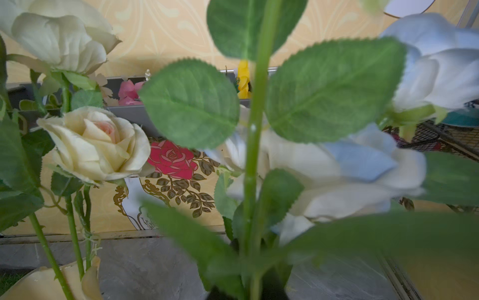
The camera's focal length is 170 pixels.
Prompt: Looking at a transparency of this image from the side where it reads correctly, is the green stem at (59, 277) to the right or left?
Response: left

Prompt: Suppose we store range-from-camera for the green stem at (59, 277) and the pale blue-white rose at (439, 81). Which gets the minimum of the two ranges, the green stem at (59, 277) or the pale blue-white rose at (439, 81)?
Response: the pale blue-white rose

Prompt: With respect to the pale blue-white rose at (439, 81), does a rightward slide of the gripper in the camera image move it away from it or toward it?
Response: toward it

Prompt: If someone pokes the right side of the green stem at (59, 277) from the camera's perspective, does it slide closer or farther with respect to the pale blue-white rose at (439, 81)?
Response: farther

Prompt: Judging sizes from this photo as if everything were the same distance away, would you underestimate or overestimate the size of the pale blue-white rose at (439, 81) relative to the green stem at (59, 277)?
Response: overestimate

